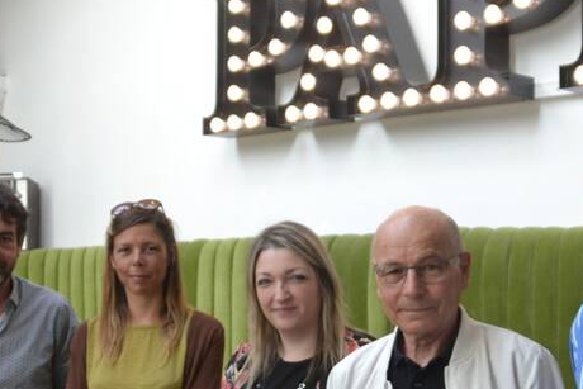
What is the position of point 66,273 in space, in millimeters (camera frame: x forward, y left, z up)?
(7534, 1469, -516)

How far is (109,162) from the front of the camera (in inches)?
306

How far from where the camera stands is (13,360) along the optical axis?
3560 mm

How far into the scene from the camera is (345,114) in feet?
19.4

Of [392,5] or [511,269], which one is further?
[392,5]

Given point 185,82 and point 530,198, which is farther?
point 185,82

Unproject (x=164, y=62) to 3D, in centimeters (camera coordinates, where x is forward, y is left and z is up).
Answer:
(738, 81, 85)

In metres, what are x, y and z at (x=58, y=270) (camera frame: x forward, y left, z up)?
(7.61, 1.53, -0.50)

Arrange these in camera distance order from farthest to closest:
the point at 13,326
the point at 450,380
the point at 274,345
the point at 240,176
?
the point at 240,176, the point at 13,326, the point at 274,345, the point at 450,380

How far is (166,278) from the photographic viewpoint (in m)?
3.36

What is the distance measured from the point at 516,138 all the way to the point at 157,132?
9.34 feet

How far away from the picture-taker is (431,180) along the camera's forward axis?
223 inches

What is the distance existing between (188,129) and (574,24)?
284cm

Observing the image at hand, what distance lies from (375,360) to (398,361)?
0.05 metres

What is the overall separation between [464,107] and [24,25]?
4359 mm

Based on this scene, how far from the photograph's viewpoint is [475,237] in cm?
508

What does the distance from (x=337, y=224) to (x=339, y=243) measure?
16.7 inches

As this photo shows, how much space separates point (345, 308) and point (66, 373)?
1110 mm

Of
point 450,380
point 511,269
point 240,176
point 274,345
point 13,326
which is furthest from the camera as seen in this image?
point 240,176

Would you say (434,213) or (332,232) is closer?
(434,213)

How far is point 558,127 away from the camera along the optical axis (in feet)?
16.8

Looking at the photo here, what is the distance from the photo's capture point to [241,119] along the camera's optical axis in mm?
6459

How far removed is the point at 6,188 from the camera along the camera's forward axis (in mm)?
3719
